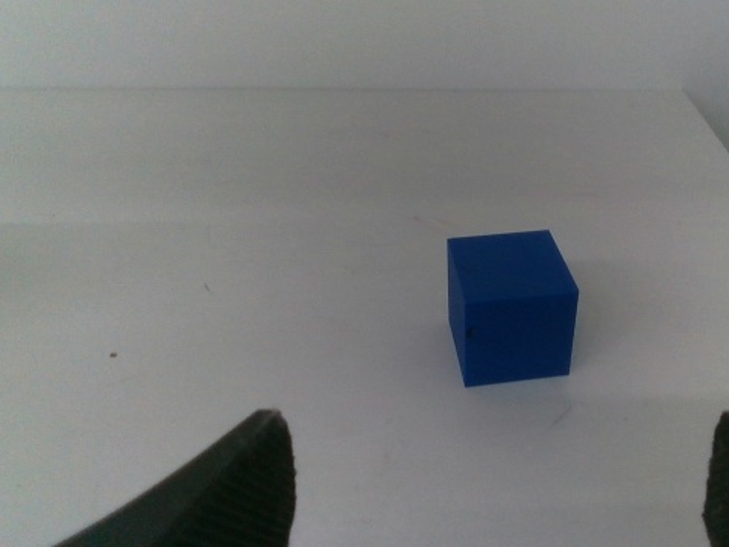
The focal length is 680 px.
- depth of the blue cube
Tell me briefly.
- Looks like 288 mm.
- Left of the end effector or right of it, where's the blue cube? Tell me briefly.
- Right, judging by the image.
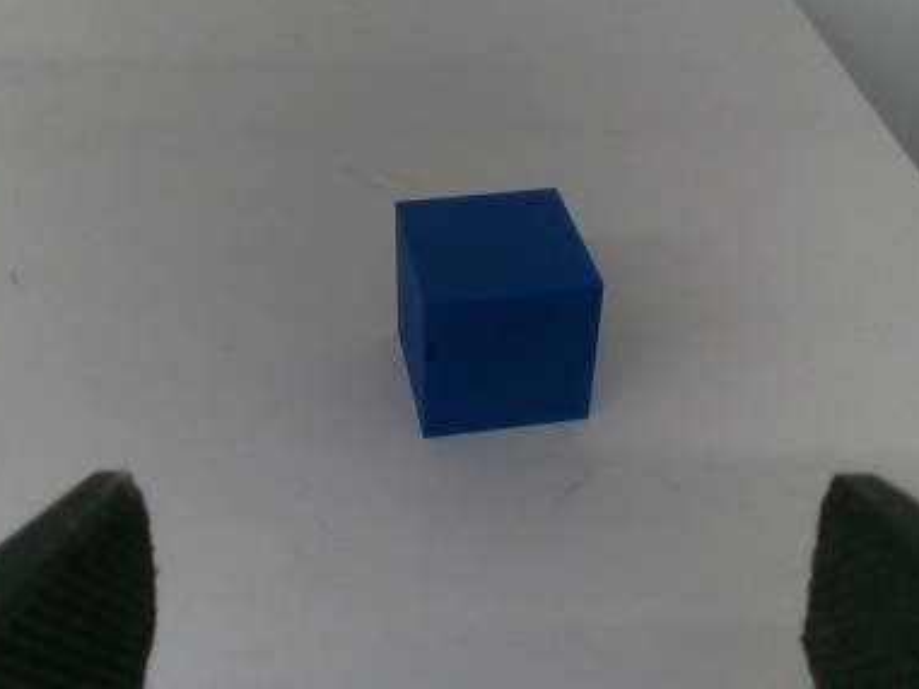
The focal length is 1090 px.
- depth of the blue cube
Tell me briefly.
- Looks like 288 mm.
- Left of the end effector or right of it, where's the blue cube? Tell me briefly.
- Right, judging by the image.
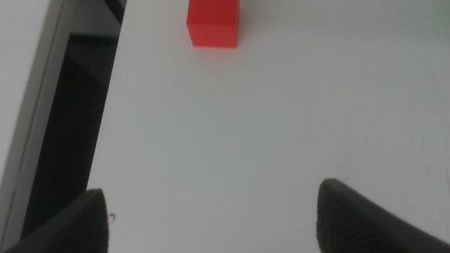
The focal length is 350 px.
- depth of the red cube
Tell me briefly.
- Looks like 341 mm.
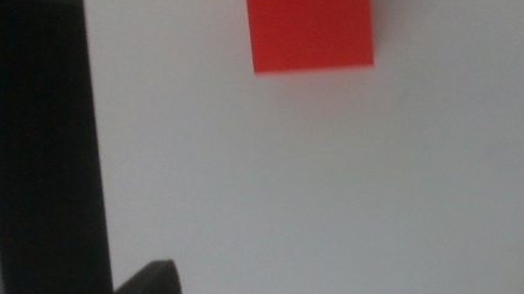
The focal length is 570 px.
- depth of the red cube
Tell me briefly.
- Looks like 221 mm.
